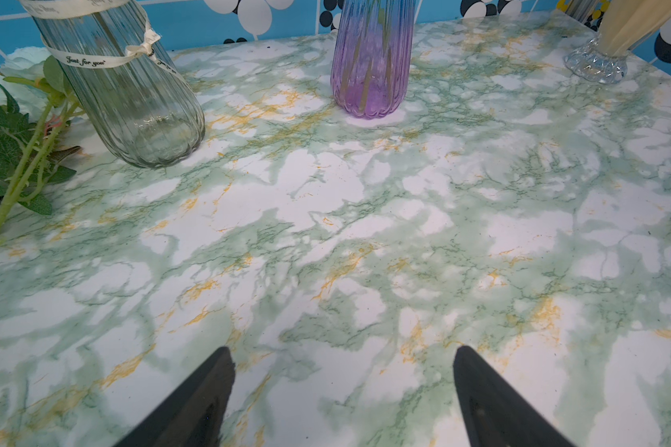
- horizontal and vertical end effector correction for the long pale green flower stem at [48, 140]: 30.6 cm left, 2.2 cm up
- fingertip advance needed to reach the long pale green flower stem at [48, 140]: 21.9 cm
